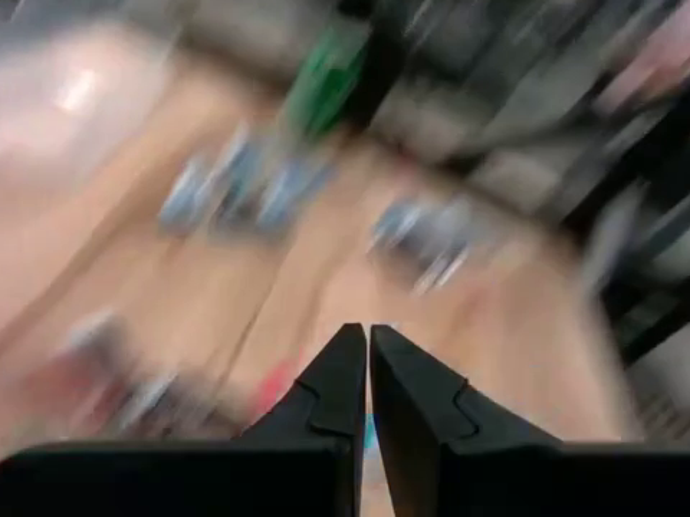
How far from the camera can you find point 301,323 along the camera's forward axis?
35.9 centimetres

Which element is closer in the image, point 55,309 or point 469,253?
point 55,309

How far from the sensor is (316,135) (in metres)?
0.575

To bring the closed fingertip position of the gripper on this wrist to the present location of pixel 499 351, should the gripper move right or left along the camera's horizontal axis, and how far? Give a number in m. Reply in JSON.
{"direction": "right", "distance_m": 0.138}

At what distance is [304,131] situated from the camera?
0.566 meters

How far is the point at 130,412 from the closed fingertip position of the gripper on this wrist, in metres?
0.205

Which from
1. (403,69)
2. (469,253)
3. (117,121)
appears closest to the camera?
(117,121)

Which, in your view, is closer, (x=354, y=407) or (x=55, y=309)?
(x=354, y=407)

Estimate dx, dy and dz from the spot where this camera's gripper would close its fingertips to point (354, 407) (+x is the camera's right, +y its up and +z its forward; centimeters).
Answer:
(-0.4, -0.1, -4.3)

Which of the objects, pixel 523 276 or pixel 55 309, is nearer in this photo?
pixel 55 309

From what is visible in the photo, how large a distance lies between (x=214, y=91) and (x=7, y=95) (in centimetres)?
22.3

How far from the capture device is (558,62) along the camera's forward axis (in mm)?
593

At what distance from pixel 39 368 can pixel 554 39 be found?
0.632m

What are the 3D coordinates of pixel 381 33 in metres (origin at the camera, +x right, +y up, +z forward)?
(0.045, 0.279, 0.581)

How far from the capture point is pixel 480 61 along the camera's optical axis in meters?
0.605

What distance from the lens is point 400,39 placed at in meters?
0.586

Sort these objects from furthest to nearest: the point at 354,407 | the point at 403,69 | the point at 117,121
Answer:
the point at 403,69
the point at 117,121
the point at 354,407

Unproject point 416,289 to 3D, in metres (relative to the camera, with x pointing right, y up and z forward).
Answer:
(0.068, -0.030, 0.451)

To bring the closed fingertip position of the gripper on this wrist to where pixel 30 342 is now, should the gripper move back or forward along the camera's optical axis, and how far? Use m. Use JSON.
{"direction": "forward", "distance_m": 0.151}

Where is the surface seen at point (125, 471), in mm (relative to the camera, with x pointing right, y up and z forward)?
(-17, -16, 34)

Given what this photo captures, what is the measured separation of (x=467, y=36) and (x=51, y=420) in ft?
1.955

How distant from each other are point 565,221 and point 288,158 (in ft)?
1.390

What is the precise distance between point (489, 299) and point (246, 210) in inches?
10.42

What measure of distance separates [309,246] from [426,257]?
0.134 meters

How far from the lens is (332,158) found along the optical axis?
56.6cm

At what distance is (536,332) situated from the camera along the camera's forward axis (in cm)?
48.6

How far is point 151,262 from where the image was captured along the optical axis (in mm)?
340
